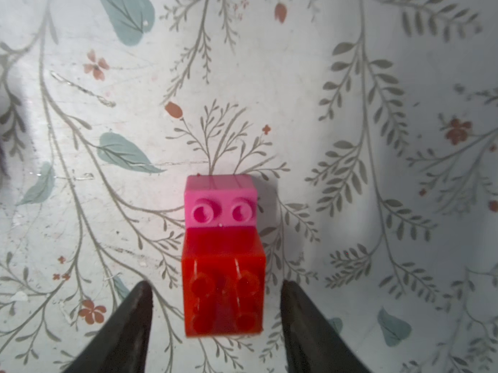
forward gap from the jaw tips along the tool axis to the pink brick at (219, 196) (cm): 2
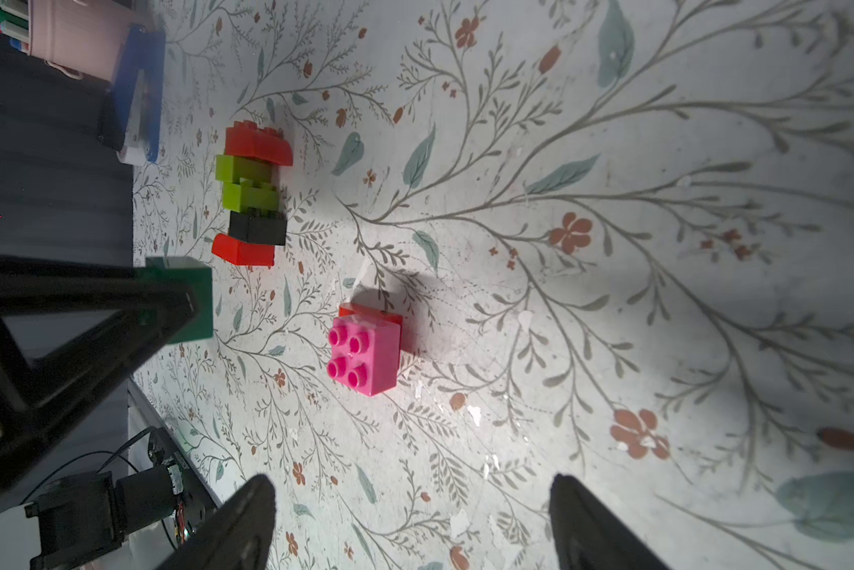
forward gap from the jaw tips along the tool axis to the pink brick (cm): 8
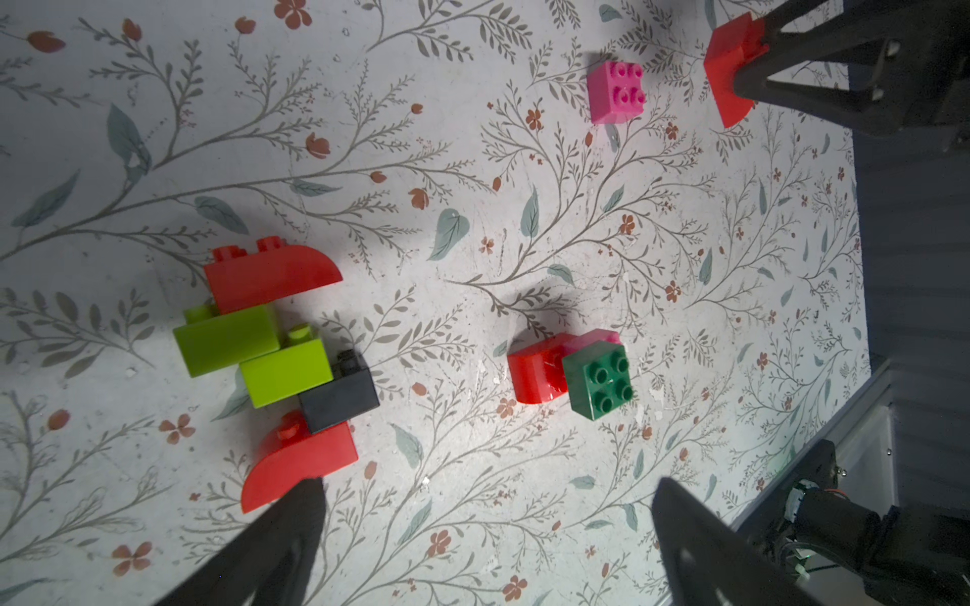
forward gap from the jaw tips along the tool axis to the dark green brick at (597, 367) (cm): 9
